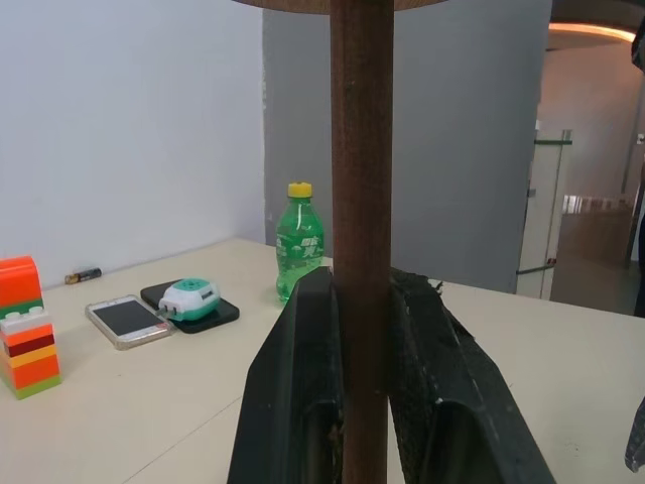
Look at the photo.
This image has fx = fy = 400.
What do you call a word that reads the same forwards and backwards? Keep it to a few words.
A palindrome
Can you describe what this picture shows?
A dark gripper holds a brown wooden rod upright over a pale table with a drink bottle, a phone, a small white and teal device and some stacked toy bricks on it.
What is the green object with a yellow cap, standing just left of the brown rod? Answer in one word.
Bottle
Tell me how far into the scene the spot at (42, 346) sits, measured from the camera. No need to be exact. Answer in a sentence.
Along the camera's viewing axis, the spot at (42, 346) is 33 cm out.
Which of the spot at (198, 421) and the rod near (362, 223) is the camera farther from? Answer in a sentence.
When the spot at (198, 421) and the rod near (362, 223) are compared by camera distance, the farther is the spot at (198, 421).
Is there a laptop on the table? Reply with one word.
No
